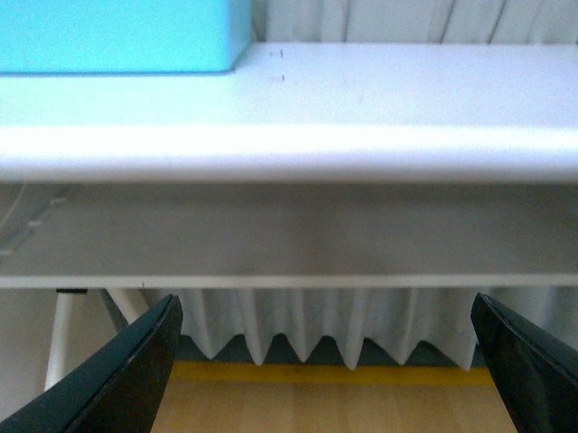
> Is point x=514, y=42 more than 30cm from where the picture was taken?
yes
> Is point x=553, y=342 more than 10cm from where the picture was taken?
no
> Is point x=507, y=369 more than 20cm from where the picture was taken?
no
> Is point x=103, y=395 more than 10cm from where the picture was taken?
no
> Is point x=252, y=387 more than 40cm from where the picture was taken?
yes
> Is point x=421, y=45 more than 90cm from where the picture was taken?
no
